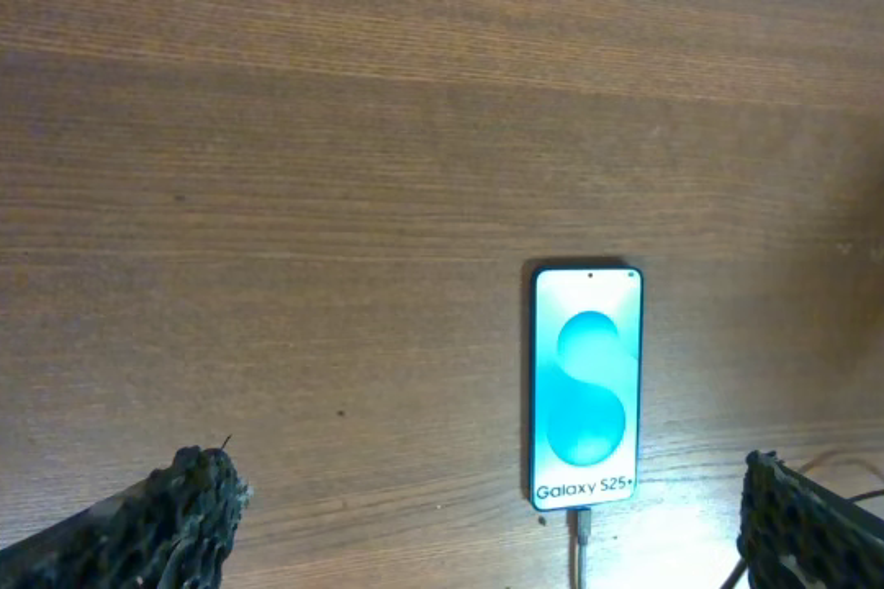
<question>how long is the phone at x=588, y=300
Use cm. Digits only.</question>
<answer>15.6</answer>
